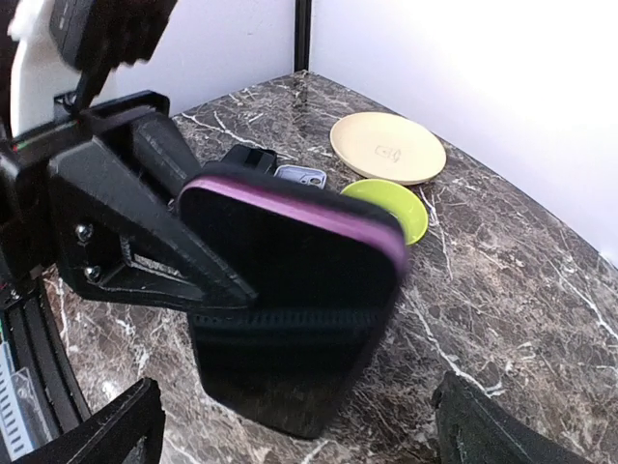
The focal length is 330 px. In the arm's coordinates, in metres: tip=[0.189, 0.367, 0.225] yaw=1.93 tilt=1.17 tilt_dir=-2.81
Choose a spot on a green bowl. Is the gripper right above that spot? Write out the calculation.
Green bowl: at (384, 193)
Spot straight below the gripper: (286, 450)
Offset right in the picture ≈ 0.121 m
Offset up in the picture ≈ 0.297 m
Picture right, in the arm's axes = (cos(yaw), sin(yaw)) = (cos(1.93), sin(1.93)) = (-0.352, 0.936)
Picture up, in the arm's axes = (-sin(yaw), cos(yaw)) = (-0.936, -0.352)
Move = offset right * picture right + offset up * picture up = 0.121 * (-0.352, 0.936) + 0.297 * (-0.936, -0.352) = (-0.321, 0.009) m
Goal = tip + move = (0.189, 0.367) + (-0.321, 0.009) = (-0.132, 0.376) m
Distance to move = sqrt((-0.321)^2 + 0.009^2) = 0.321 m
Lined up (within 0.02 m)? 0.321 >= 0.02, so no
